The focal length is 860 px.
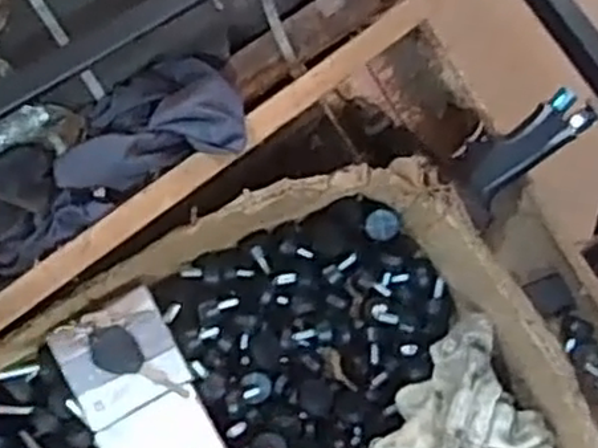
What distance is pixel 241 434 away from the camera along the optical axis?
68.6 centimetres

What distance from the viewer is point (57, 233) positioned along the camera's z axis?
1.936 ft

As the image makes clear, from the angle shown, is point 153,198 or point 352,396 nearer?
point 153,198

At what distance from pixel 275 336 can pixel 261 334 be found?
0.011 m

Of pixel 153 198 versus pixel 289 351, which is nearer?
pixel 153 198

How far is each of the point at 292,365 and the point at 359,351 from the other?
5.7 cm

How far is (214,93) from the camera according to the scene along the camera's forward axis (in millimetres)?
592

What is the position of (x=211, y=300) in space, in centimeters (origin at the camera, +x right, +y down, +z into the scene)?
(-7.1, 6.1, 68.8)

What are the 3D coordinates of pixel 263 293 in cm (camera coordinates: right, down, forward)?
(-3.0, 5.7, 70.7)

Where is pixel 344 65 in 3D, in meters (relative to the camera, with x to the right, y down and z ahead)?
(0.031, -0.113, 0.619)

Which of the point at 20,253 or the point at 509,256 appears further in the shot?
the point at 509,256

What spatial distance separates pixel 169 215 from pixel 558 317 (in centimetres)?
39.7

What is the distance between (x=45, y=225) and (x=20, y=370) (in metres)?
0.149

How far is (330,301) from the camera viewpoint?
0.718 m

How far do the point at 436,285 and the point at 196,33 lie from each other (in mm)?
281

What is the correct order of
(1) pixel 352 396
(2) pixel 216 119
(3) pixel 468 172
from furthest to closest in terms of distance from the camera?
(3) pixel 468 172 > (1) pixel 352 396 > (2) pixel 216 119

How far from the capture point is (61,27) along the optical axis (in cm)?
58.5

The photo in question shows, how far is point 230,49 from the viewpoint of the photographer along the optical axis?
64.4 cm

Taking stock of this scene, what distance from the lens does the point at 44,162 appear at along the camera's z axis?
60.2 centimetres

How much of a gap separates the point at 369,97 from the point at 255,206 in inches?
10.19

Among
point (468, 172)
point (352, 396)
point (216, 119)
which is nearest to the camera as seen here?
point (216, 119)

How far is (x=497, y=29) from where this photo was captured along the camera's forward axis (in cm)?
117.8

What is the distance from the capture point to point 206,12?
1.987ft
